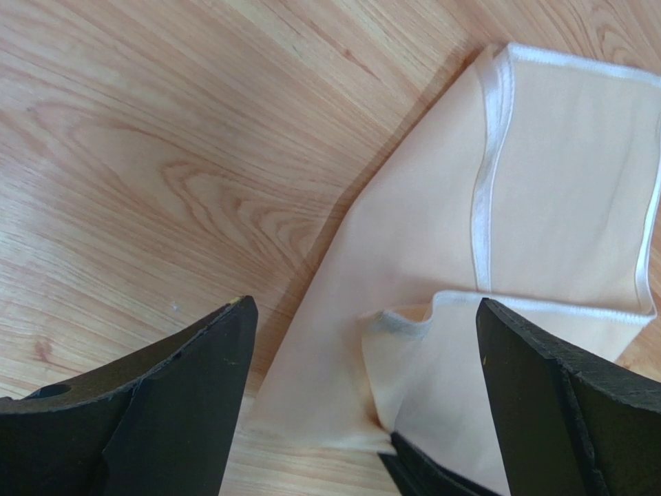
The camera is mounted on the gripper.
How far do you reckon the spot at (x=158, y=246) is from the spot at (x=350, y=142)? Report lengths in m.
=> Looks like 0.09 metres.
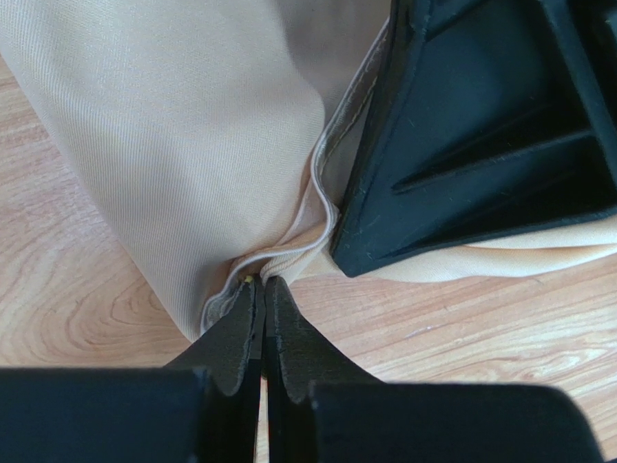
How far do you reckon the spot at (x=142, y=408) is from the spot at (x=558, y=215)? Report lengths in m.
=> Looks like 0.11 metres.
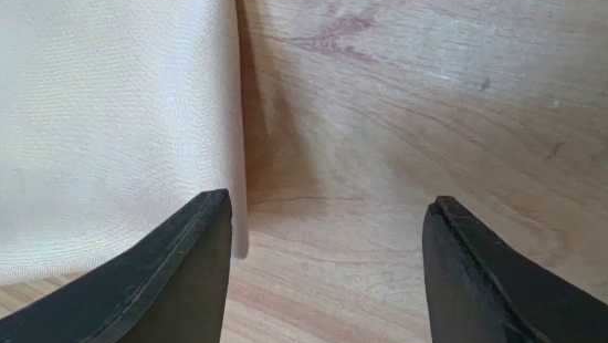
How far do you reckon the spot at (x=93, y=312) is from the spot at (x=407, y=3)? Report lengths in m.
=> Looks like 0.10 metres.
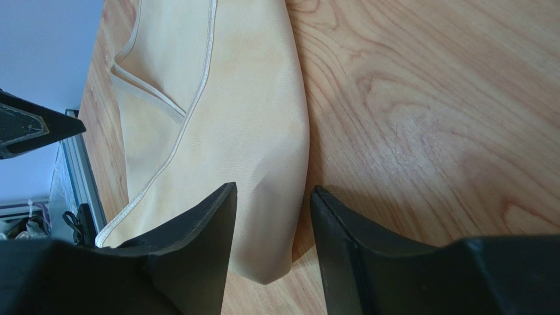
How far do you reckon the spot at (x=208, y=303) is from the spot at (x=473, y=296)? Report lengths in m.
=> Looks like 0.08 metres.
